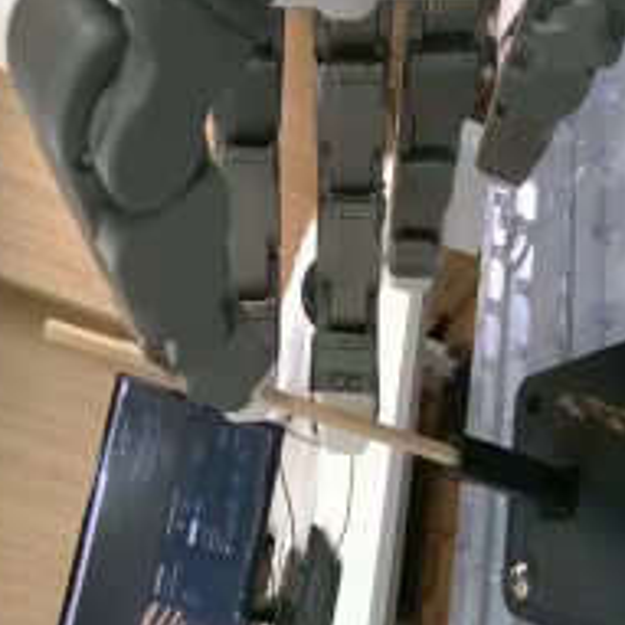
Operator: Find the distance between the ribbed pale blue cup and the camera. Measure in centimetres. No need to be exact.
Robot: Not in this picture
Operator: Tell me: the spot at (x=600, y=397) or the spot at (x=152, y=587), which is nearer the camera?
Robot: The spot at (x=600, y=397)
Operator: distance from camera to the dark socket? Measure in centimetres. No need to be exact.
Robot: 15 cm
